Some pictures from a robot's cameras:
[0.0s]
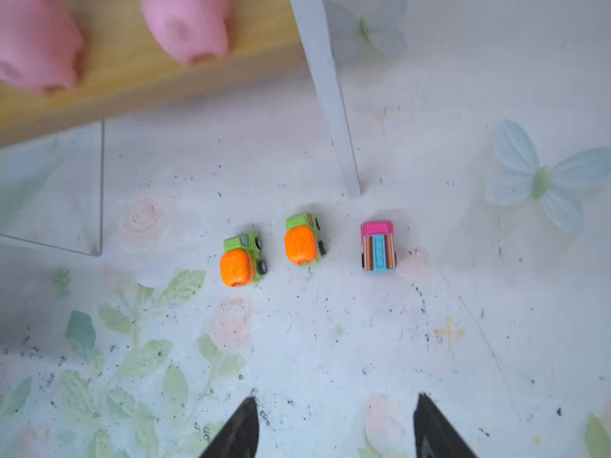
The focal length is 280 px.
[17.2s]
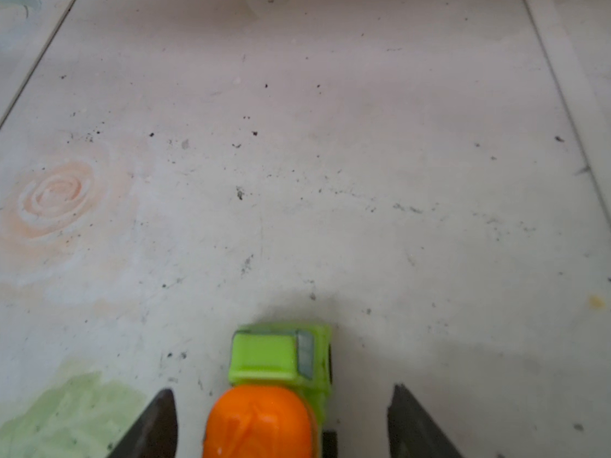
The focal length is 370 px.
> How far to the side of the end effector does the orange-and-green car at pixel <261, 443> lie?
0.4 cm left
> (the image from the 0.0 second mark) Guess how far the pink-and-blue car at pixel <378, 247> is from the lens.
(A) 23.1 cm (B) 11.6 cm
A
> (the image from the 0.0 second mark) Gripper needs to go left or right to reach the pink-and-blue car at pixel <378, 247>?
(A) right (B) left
A
